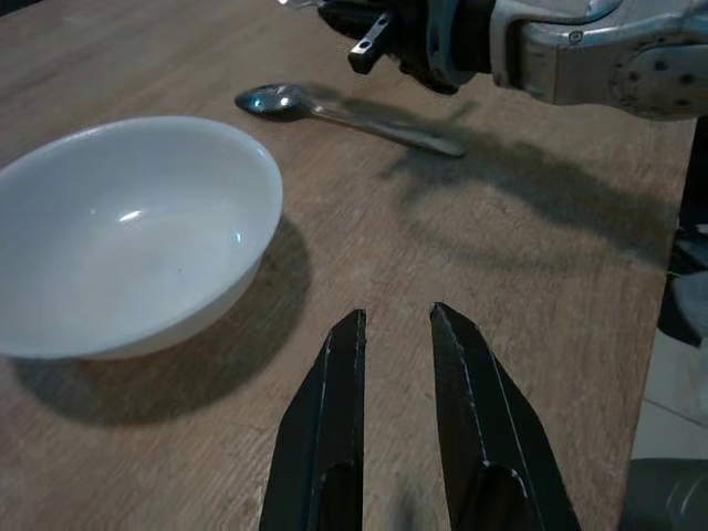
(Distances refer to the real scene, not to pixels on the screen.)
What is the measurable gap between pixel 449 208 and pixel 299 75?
0.628 feet

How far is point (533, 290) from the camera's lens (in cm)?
23.2

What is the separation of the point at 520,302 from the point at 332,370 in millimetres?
169

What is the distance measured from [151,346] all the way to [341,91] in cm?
25.6

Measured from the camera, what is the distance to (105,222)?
0.245m

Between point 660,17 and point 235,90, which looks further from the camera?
point 235,90

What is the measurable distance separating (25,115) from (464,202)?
0.336 meters

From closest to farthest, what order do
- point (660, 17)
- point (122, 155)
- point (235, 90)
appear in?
1. point (660, 17)
2. point (122, 155)
3. point (235, 90)

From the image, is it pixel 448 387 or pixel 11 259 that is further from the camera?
pixel 11 259

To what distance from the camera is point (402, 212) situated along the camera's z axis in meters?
0.268

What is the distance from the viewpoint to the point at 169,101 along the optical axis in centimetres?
35.2

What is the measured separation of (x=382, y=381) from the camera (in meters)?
0.200

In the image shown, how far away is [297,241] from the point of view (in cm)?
25.2

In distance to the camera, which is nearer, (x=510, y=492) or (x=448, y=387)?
(x=510, y=492)

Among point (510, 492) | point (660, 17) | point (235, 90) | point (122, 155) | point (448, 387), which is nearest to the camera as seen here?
point (510, 492)

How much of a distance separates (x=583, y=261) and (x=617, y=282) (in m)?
0.020

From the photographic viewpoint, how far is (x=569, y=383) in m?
0.199

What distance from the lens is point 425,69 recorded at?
262 mm

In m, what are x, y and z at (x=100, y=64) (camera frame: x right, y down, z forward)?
(-0.232, -0.179, 0.397)

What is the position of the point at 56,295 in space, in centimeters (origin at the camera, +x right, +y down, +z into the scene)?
(-14.5, 1.4, 21.3)

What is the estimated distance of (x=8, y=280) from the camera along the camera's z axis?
0.203 metres

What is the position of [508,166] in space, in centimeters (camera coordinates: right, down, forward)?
(9.7, -6.5, 29.6)

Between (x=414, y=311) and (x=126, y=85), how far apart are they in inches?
12.41
